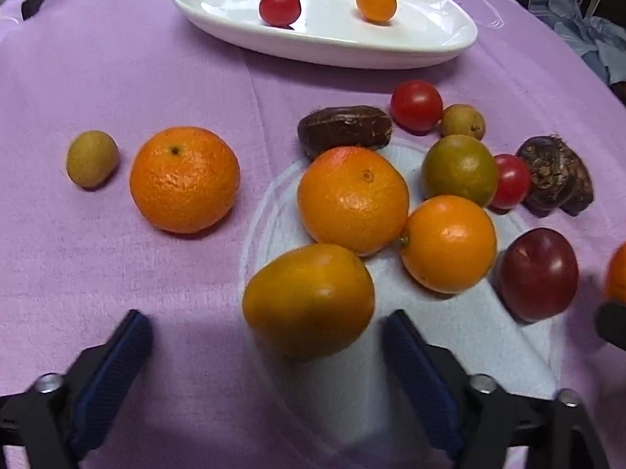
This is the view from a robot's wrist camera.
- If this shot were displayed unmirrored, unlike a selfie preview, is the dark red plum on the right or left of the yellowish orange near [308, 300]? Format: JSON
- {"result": "right"}
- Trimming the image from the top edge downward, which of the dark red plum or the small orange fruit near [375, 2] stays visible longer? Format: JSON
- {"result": "the dark red plum"}
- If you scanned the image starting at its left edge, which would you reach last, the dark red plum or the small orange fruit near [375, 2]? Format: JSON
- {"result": "the dark red plum"}
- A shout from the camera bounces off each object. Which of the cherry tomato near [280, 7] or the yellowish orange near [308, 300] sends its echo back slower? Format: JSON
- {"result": "the cherry tomato"}
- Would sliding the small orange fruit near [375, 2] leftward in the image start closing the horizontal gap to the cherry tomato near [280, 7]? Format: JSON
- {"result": "yes"}
